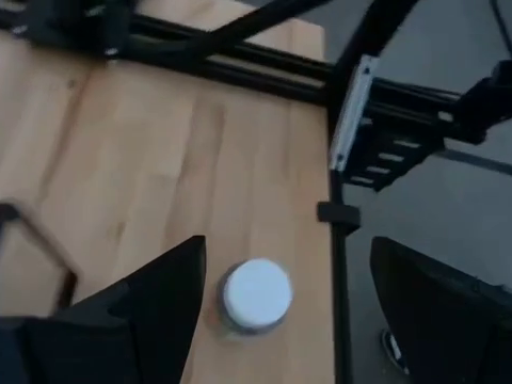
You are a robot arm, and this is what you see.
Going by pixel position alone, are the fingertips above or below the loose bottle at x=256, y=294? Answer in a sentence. In the photo, the fingertips are above the loose bottle at x=256, y=294.
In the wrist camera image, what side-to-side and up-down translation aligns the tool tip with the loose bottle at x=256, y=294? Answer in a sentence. To point right at the loose bottle at x=256, y=294, I need to shift 15 mm left and 106 mm down.
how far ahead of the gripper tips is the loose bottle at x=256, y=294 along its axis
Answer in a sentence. The approach-axis offset between the TCP and the loose bottle at x=256, y=294 is 126 mm.
